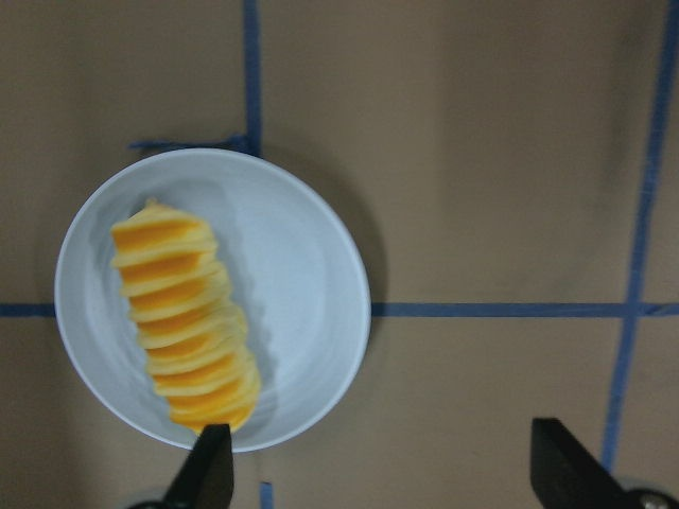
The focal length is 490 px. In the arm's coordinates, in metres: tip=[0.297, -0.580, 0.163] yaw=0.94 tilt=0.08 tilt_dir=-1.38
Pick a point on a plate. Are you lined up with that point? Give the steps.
Plate: at (291, 257)
Spot straight below the gripper: (374, 296)
Gap right in the picture ≈ -0.054 m
Gap up in the picture ≈ 0.028 m
Picture right, in the arm's axes = (cos(yaw), sin(yaw)) = (cos(0.94), sin(0.94)) = (0.590, 0.808)
Picture up, in the arm's axes = (-sin(yaw), cos(yaw)) = (-0.808, 0.590)
Move = gap right * picture right + gap up * picture up = -0.054 * (0.590, 0.808) + 0.028 * (-0.808, 0.590) = (-0.054, -0.027) m
Target = tip + move = (0.297, -0.580) + (-0.054, -0.027) = (0.243, -0.607) m
Distance to move = sqrt((-0.054)^2 + (-0.027)^2) = 0.060 m
Lined up (within 0.02 m)? 0.060 >= 0.02, so no
